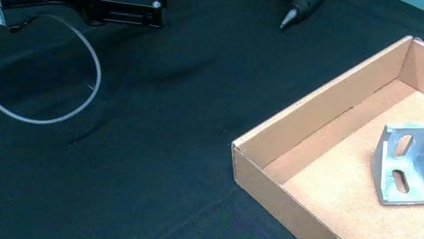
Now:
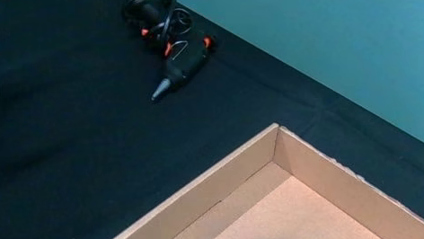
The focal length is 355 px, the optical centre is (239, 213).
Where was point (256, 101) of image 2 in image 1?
[376, 31]
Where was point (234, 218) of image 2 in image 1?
[366, 121]
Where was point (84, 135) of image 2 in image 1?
[223, 55]
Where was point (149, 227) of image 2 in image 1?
[302, 112]
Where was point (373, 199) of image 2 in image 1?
out of view
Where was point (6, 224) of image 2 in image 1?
[168, 118]
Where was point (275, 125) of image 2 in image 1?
[409, 37]
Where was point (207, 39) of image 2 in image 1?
out of view
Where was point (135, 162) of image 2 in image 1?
[270, 76]
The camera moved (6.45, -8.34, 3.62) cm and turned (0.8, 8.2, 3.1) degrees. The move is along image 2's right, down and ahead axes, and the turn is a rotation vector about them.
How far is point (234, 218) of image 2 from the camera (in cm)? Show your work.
Match in image 1: (366, 121)
Lens distortion: small
Corrected for the turn = (366, 121) rotated by (-0.8, -8.2, -3.1) degrees = (306, 125)
Shift in y = 125 - 218 = -93 px
Pixels from centre = 125 - 213 = -88 px
Depth = (focal length * move down - pixels from centre * move ahead) / shift = (355 * (-8.34) - (-88) * 3.62) / (-93) = (-2960.7 - (-318.56)) / (-93) = -2642.14 / (-93) = 28.4 cm
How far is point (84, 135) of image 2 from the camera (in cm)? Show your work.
Match in image 1: (223, 55)
Lens distortion: small
Corrected for the turn = (223, 55) rotated by (-0.8, -8.2, -3.1) degrees = (163, 61)
Shift in x = 163 - 84 = 79 px
Pixels from centre = 163 - 239 = -76 px
Depth = (focal length * move right - pixels from centre * move ahead) / shift = (355 * 6.45 - (-76) * 3.62) / 79 = (2289.75 - (-275.12)) / 79 = 2564.87 / 79 = 32.5 cm
